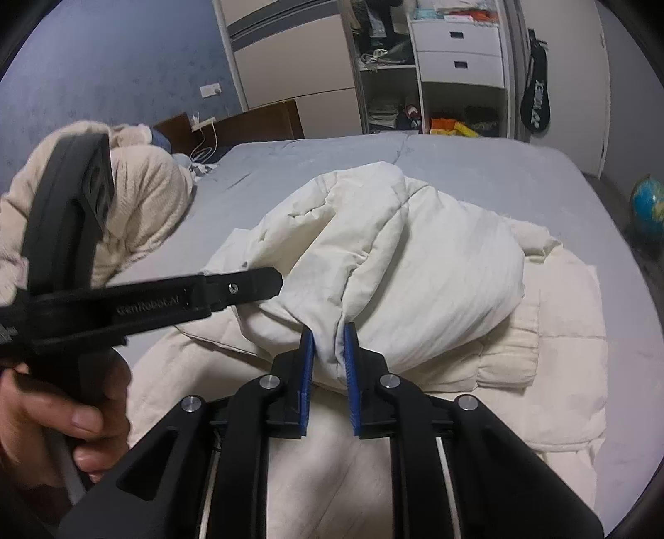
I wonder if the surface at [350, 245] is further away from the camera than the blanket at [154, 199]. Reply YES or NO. NO
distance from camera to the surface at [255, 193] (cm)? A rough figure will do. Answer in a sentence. Along the camera's viewing axis, the surface at [255, 193] is 70 centimetres out.
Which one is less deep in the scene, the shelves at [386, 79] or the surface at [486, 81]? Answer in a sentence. In the comparison between the shelves at [386, 79] and the surface at [486, 81], the closer to the camera is the surface at [486, 81].
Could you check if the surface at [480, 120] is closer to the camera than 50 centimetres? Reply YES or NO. NO
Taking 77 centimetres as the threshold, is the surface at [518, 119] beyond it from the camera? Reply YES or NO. YES
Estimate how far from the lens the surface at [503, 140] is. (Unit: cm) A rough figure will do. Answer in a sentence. The camera sees the surface at [503, 140] at a depth of 66 centimetres.
